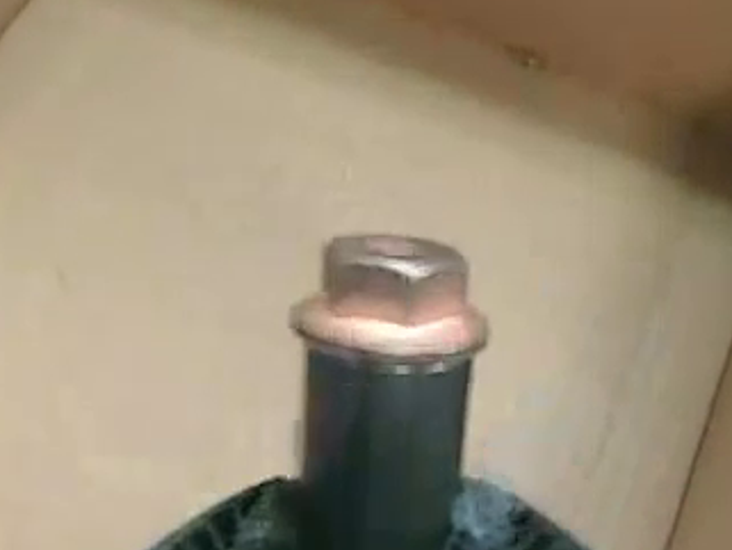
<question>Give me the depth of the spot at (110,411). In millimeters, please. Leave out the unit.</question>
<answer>171</answer>
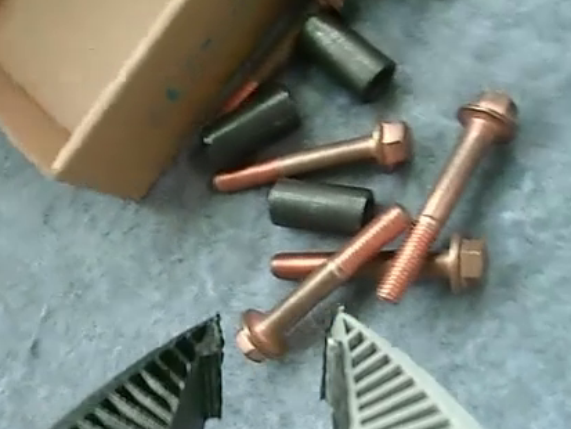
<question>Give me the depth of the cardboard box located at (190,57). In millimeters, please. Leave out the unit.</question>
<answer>221</answer>
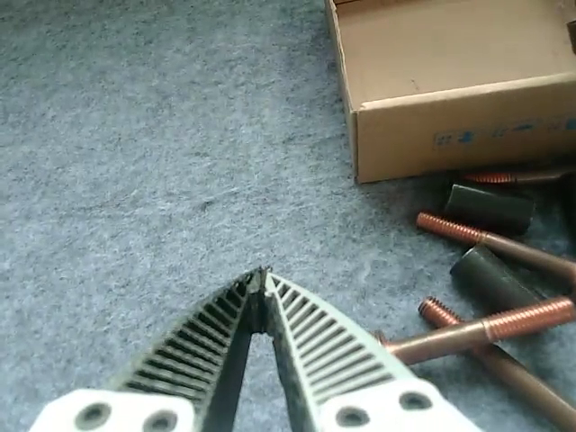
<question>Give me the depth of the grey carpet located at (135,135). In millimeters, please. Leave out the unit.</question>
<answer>256</answer>
